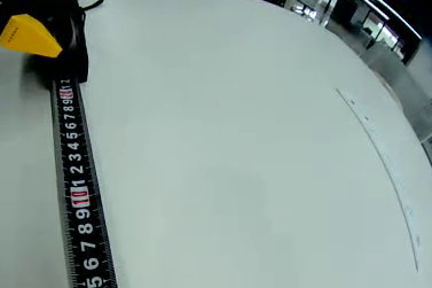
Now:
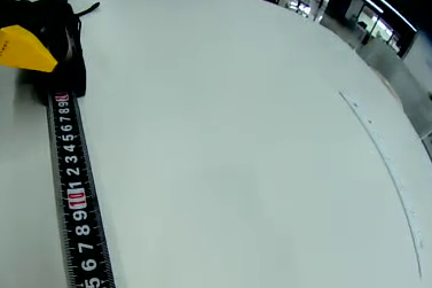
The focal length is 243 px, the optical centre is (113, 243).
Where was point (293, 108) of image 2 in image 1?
[293, 103]
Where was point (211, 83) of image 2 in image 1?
[212, 76]
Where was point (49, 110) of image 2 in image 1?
[53, 99]
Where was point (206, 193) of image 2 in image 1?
[204, 178]
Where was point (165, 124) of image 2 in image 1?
[166, 112]
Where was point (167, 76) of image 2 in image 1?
[170, 68]
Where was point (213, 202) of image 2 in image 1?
[211, 187]
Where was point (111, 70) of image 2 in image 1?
[115, 61]
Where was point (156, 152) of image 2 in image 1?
[156, 137]
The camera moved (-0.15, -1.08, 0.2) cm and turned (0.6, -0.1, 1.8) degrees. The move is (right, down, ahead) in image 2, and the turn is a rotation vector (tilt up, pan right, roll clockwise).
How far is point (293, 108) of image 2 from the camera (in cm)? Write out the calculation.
In image 1: (293, 103)
Lens distortion: too large to triangulate
Depth by eye ~ 16.8 cm
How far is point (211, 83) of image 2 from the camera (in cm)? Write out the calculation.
In image 1: (212, 76)
Lens distortion: too large to triangulate
Depth by eye ~ 17.5 cm
